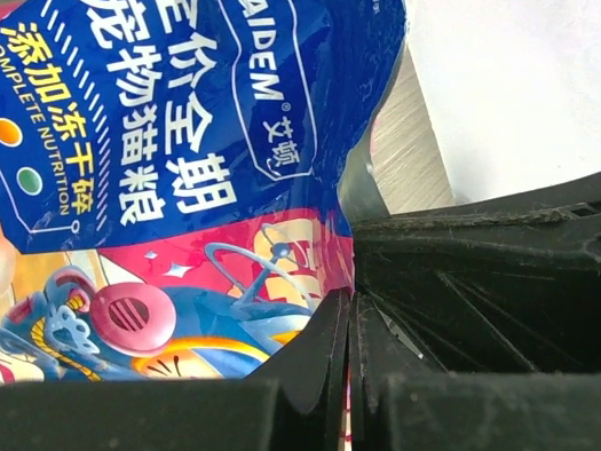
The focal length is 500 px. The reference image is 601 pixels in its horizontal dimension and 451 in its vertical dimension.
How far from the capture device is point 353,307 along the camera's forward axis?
124 millimetres

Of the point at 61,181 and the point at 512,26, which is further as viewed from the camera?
the point at 512,26

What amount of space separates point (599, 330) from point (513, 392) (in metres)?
0.10

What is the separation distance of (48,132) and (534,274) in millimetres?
194

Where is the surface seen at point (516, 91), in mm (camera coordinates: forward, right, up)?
(591, 269, 167)

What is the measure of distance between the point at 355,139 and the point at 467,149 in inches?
23.63

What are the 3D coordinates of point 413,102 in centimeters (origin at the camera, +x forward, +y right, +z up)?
(61.8, 14.4, 15.6)

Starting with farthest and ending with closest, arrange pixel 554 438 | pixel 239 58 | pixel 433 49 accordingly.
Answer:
1. pixel 433 49
2. pixel 239 58
3. pixel 554 438

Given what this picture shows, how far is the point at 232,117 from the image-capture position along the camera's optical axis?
18.2cm

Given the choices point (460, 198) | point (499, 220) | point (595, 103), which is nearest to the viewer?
point (499, 220)

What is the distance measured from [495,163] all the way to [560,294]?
0.60 m

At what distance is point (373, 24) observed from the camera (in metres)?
0.12

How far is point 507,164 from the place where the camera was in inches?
25.78

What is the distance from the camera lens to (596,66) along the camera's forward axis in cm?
51.4

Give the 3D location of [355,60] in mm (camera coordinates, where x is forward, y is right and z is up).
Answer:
(129, 15, 43)

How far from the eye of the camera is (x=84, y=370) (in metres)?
0.24

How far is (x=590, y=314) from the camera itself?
108mm

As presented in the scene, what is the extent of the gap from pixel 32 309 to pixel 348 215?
0.18m

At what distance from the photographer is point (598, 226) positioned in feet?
0.33

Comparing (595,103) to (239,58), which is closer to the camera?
(239,58)

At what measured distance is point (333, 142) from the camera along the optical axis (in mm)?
143

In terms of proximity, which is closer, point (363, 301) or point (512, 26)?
point (363, 301)

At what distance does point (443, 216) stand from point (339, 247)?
0.105 ft
